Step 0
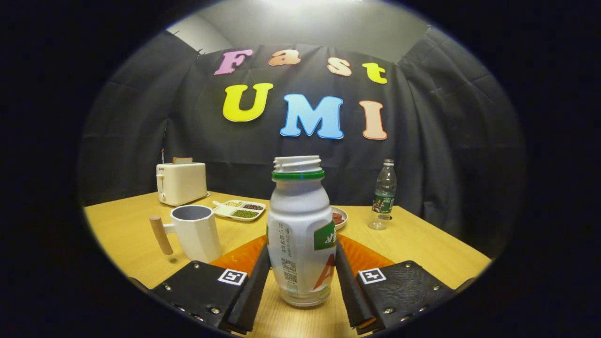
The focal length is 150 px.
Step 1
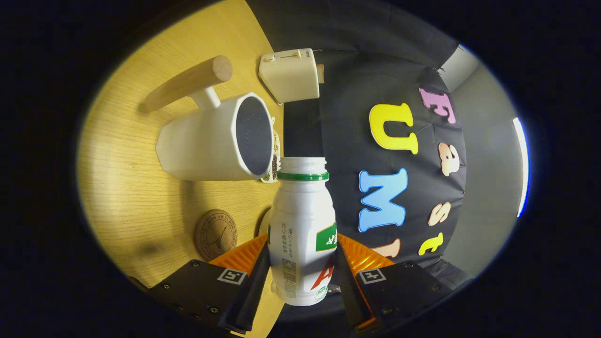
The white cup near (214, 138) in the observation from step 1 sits 2.9 in from the camera.
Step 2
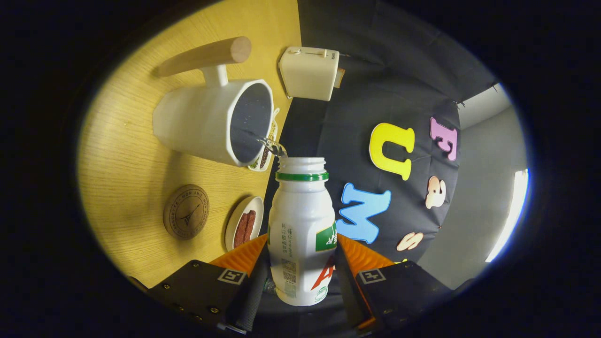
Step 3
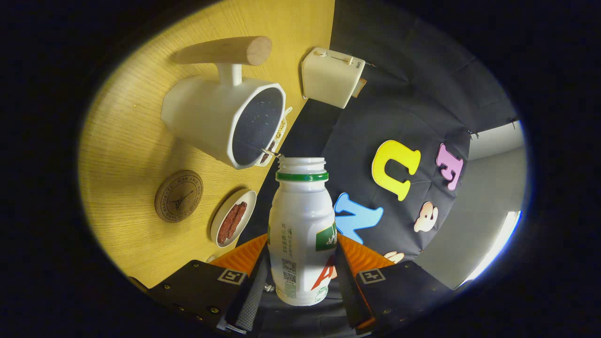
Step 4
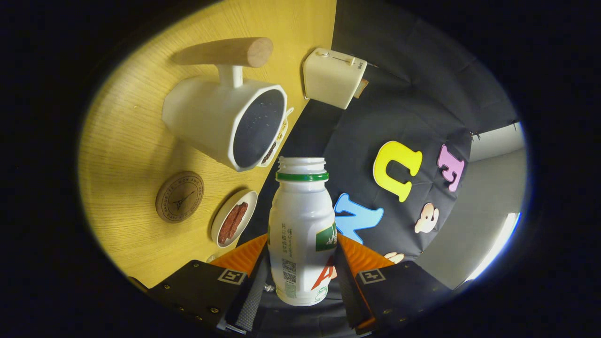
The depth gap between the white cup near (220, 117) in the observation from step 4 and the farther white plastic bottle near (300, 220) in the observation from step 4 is 1.0 in.
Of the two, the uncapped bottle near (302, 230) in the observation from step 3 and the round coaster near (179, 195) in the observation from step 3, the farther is the round coaster.
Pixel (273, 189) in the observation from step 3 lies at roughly 28.2 in from the camera.
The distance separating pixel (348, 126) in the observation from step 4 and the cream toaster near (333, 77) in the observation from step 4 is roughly 16.2 in.
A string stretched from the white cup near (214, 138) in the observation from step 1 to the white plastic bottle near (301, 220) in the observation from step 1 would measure 3.1 in.
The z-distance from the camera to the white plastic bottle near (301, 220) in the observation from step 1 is 3.7 in.
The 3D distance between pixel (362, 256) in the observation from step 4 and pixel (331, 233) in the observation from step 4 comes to 1.3 in.
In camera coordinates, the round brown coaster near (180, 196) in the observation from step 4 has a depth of 5.6 in.
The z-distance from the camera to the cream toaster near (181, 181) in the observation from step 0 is 16.3 in.
